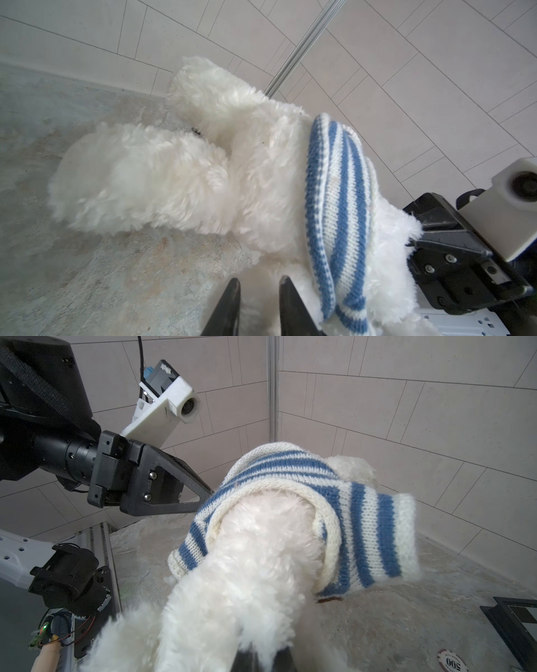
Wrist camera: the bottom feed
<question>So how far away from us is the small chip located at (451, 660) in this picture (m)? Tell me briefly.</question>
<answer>0.325 metres or so.</answer>
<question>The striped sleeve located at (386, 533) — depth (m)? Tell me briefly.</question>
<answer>About 0.095 metres from the camera.</answer>
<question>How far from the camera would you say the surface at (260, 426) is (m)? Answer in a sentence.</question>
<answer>I'd say 0.834 metres.</answer>
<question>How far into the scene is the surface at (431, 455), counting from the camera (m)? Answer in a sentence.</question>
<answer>That's 0.465 metres.</answer>
